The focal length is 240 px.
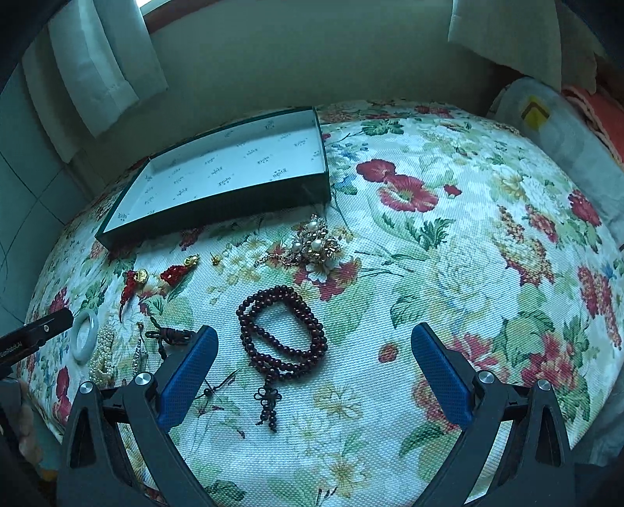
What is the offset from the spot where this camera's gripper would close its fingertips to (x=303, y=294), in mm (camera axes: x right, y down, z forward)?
(-10, -12, 46)

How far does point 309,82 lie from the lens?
471 mm

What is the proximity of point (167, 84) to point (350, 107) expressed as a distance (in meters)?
0.474

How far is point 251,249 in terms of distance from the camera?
0.209 m

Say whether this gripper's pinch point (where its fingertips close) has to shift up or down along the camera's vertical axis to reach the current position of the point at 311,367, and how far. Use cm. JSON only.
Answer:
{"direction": "down", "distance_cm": 3.0}

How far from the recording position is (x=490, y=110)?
426 millimetres

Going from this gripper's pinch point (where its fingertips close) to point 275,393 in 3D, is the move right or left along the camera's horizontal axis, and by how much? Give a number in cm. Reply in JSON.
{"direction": "left", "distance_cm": 2.6}

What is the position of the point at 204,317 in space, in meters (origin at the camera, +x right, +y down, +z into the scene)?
(-0.089, 0.045, 0.175)

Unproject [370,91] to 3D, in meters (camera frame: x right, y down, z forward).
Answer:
(0.145, -0.438, 0.493)

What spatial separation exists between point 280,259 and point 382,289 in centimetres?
8.5

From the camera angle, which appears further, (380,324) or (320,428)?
(380,324)

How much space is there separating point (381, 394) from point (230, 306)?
0.418ft

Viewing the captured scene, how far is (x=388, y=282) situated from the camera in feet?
0.557

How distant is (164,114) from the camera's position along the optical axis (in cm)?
46.4

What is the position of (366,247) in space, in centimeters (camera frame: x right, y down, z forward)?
(4.2, -1.1, 19.1)

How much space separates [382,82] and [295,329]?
622mm

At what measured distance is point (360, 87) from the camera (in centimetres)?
48.6

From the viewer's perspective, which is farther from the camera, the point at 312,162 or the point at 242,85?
the point at 242,85

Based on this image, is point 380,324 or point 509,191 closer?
point 380,324

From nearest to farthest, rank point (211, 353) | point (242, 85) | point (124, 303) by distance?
point (211, 353) → point (124, 303) → point (242, 85)

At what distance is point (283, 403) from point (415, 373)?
3.32 inches

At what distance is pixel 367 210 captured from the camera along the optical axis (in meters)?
0.214

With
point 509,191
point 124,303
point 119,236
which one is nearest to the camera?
point 124,303

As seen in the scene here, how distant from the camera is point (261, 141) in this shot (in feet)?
1.101

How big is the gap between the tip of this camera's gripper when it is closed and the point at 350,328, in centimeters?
3.5

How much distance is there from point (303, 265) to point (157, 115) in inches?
25.28

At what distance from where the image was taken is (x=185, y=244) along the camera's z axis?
0.749 feet
